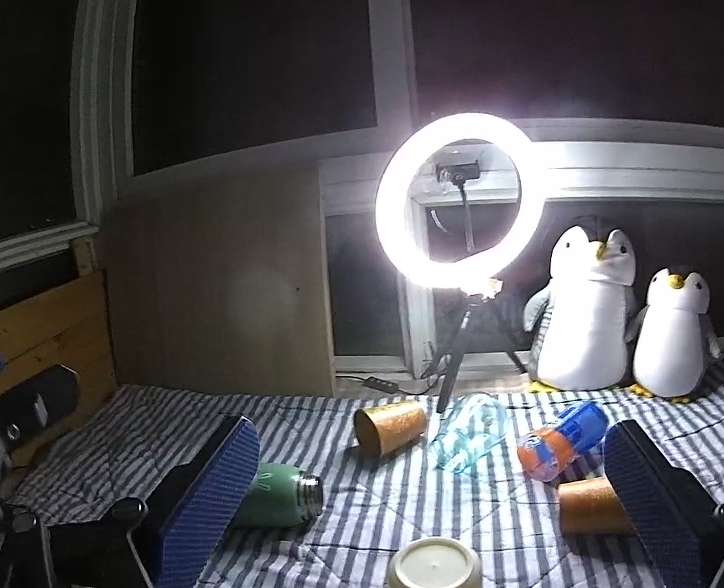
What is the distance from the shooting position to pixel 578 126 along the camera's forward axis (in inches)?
25.08

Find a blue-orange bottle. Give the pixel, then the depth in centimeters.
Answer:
(562,440), 43.9 centimeters

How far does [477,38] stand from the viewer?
65.3 cm

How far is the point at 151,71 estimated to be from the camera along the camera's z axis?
0.804 metres

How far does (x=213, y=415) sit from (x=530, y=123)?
76.3cm

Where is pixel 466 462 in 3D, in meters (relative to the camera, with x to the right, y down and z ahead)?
(0.124, 0.209, 0.487)

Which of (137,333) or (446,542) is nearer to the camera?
(446,542)

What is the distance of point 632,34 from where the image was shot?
0.569 m

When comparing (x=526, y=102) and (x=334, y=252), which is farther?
(x=334, y=252)

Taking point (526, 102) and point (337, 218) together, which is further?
point (337, 218)

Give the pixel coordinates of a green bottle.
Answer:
(276,494)

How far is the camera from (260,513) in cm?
42.5

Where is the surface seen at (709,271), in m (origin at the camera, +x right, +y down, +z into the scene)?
(0.687, -0.049, 0.643)

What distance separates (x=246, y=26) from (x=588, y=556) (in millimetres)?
1019

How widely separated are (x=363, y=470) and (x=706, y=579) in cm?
52.7

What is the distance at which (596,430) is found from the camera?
18.18 inches

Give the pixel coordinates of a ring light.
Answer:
(458,199)

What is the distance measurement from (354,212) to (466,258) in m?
0.254

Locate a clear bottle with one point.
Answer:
[466, 431]

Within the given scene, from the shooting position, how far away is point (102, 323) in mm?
869

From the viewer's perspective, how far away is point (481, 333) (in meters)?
0.803
